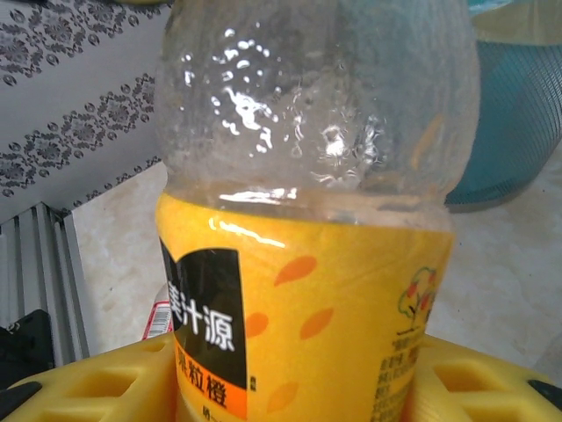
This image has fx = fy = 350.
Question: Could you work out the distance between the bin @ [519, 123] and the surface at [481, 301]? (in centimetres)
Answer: 16.0 cm.

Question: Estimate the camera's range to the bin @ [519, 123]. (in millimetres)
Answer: 272 mm.

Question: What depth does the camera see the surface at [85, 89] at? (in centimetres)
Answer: 49.8 cm.

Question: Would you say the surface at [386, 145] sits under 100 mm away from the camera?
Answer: Yes.

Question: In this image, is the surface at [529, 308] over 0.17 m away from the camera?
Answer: Yes.

